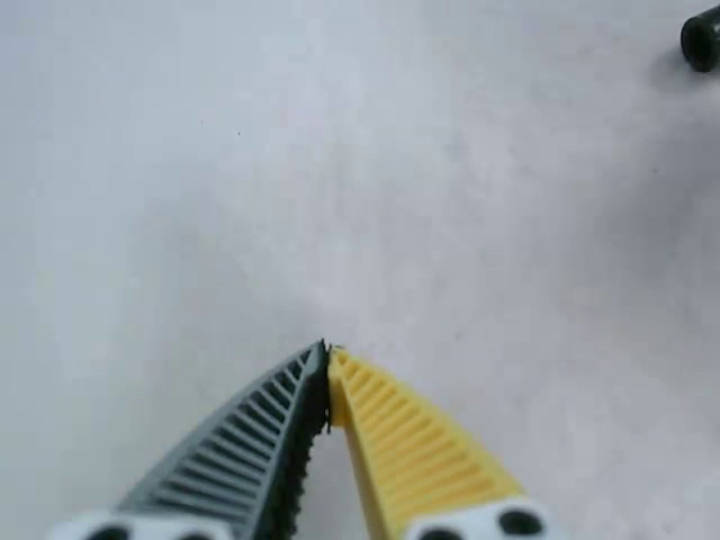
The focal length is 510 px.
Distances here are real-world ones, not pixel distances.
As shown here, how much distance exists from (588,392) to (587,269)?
0.040 m

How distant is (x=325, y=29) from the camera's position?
24.7 centimetres

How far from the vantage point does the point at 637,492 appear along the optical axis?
0.469 feet

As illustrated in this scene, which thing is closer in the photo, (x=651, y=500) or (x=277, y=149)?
(x=651, y=500)

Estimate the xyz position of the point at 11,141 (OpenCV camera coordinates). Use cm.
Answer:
(-19.6, -7.3, 28.5)

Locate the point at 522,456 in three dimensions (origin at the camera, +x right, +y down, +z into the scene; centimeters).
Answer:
(4.9, 5.6, 15.4)

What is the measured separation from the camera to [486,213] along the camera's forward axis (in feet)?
0.615

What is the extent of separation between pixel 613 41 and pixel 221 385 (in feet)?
0.663

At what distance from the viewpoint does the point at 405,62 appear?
225 millimetres

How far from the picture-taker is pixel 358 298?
189 mm

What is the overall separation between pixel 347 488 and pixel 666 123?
6.60 inches

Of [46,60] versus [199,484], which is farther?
[46,60]

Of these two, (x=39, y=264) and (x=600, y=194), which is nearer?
(x=600, y=194)

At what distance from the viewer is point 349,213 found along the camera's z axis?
0.204 m

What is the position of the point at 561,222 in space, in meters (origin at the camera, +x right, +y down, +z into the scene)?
(0.070, -0.018, 0.178)

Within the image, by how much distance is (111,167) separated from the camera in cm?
25.3

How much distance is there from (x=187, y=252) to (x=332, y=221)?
66 mm

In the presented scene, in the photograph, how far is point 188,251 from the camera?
22.0 centimetres

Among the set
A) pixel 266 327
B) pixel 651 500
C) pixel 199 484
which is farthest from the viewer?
pixel 266 327

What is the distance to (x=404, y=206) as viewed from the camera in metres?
0.198

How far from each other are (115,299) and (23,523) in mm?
92

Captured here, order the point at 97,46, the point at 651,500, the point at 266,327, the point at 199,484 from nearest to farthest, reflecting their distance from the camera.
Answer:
the point at 199,484, the point at 651,500, the point at 266,327, the point at 97,46

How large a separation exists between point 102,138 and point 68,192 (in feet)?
0.108
